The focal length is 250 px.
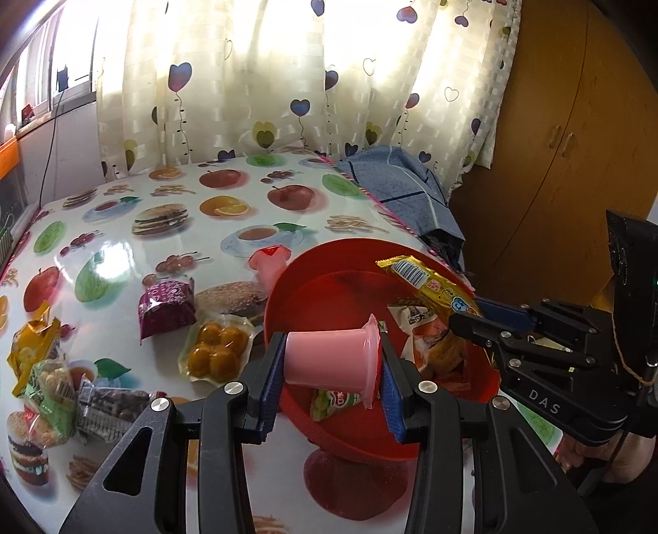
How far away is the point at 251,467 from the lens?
14.1 centimetres

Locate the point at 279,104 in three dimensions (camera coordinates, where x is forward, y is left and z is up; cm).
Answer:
(48.5, 11.1, 39.9)

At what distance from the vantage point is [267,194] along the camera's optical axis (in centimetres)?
40.8

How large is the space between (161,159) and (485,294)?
3.876ft

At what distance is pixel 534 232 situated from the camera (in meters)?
0.66

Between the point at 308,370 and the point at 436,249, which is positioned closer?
the point at 308,370

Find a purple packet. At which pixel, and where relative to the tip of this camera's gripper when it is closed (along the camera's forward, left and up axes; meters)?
(167, 306), offset (0.055, 0.137, 0.008)

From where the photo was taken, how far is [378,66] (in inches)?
19.23

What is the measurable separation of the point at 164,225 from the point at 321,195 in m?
0.26

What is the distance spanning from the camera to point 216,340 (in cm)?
19.2

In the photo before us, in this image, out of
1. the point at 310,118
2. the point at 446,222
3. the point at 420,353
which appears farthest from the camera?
the point at 446,222

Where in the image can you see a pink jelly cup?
(329, 360)

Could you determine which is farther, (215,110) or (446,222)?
(446,222)

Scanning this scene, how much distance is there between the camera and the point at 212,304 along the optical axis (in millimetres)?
237

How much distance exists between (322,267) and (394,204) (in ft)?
1.39

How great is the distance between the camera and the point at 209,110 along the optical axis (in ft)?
1.33

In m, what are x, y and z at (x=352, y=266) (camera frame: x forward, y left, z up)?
(0.287, -0.029, 0.011)

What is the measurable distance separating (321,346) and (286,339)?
1.7 centimetres

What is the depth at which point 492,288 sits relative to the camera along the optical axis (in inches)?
34.27

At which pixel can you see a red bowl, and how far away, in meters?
[313,263], 0.252 meters
